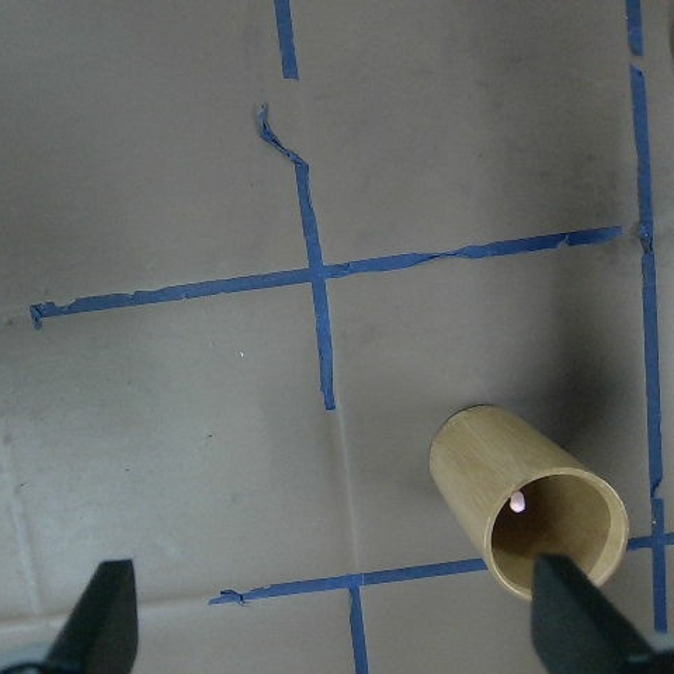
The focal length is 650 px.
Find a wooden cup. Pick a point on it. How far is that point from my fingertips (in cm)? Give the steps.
Where the fingertips would meet: pixel (331, 576), depth: about 16.0 cm
Wooden cup: pixel (486, 455), depth: about 40.4 cm
Ahead = object depth - fingertip depth = 40.4 - 16.0 = 24.4 cm
Right of the fingertips: about 11.3 cm
Down from the fingertips: about 1.7 cm
Straight-line distance = sqrt(ahead^2 + right^2 + down^2) = sqrt(24.4^2 + 11.3^2 + 1.7^2) = 26.9 cm
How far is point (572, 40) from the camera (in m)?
0.441
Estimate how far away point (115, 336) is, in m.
0.470
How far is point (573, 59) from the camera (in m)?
0.443
